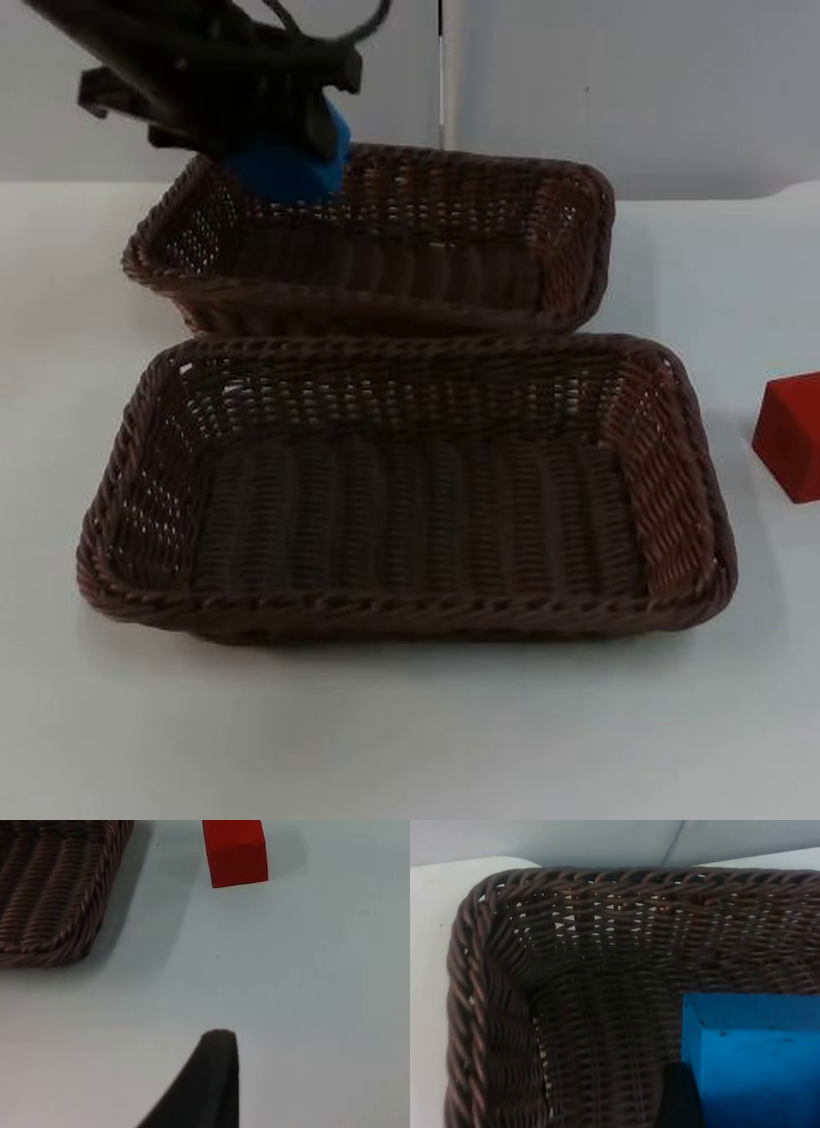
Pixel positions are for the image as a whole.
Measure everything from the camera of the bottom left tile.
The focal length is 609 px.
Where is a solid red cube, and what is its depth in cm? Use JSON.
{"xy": [233, 843], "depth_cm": 47.8}
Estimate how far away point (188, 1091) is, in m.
0.089
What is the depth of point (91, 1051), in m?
0.425
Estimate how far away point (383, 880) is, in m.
0.511
